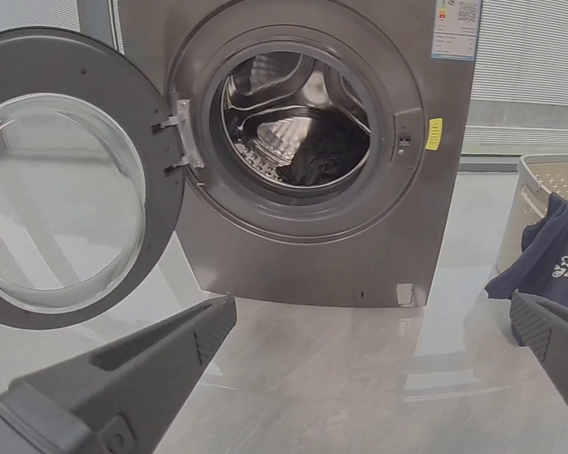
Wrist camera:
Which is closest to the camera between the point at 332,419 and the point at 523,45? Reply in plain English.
I'd say the point at 332,419.
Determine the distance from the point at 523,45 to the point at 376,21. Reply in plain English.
107.4 centimetres or so.
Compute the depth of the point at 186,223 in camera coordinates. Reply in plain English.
Close to 67.1 centimetres.
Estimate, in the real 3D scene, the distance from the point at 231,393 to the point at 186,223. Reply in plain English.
I'd say 37.8 centimetres.
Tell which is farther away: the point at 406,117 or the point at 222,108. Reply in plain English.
The point at 222,108 is farther.
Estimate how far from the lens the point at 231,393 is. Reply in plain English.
I'd say 63.2 centimetres.
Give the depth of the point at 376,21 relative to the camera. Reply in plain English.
Depth: 31.5 centimetres.
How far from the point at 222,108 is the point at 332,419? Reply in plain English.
They're about 64.3 centimetres apart.
